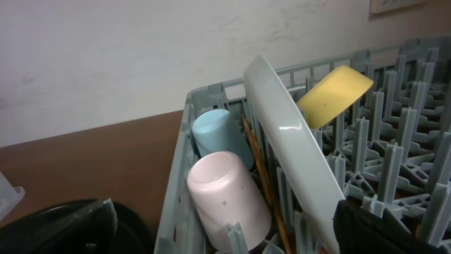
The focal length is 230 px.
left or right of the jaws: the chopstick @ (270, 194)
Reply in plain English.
Right for the chopstick @ (270, 194).
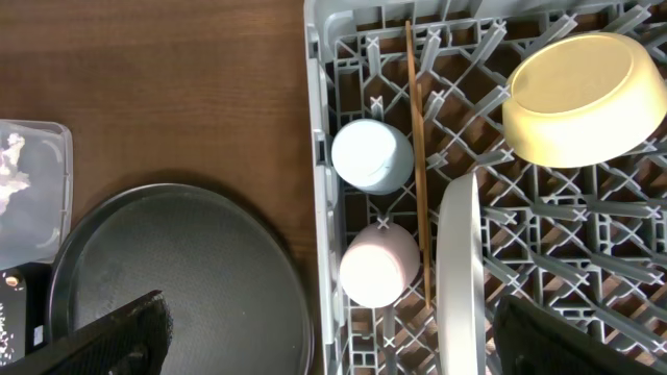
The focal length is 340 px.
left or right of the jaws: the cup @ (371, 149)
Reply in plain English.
Right for the cup @ (371, 149).
